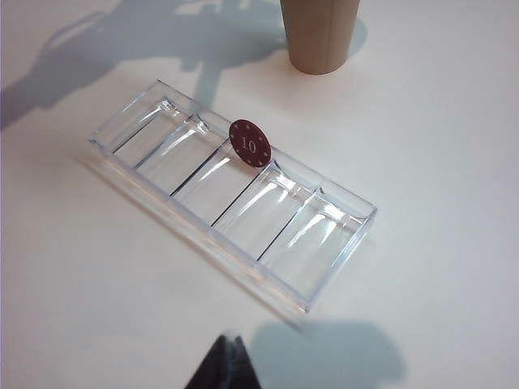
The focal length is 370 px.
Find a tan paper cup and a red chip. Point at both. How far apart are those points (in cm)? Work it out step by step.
Tan paper cup: at (318, 24), depth ≈ 28.0 cm
Red chip: at (249, 142), depth ≈ 26.3 cm
Difference in the image plane ≈ 10.4 cm
Depth difference = 28.0 − 26.3 = 1.7 cm
Straight-line distance = √(difference in the image plane² + depth difference²) = √(10.4² + 1.7²) = 10.5 cm
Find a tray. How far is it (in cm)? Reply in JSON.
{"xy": [281, 226], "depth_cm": 25.4}
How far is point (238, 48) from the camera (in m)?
0.354
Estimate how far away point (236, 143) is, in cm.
27.5
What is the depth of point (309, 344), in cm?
21.5
